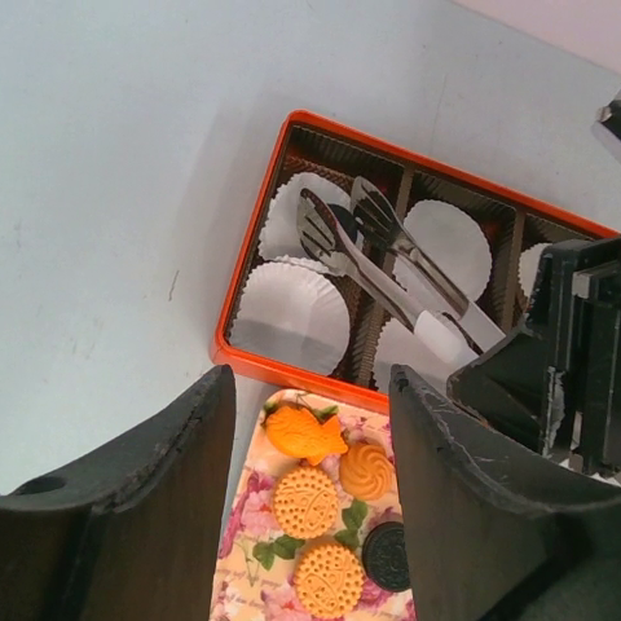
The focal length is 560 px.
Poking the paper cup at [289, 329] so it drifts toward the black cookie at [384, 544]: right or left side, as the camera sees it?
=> Left
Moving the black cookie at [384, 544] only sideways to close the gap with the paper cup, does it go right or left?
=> Left
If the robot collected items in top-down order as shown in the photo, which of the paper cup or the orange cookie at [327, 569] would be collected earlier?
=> The paper cup
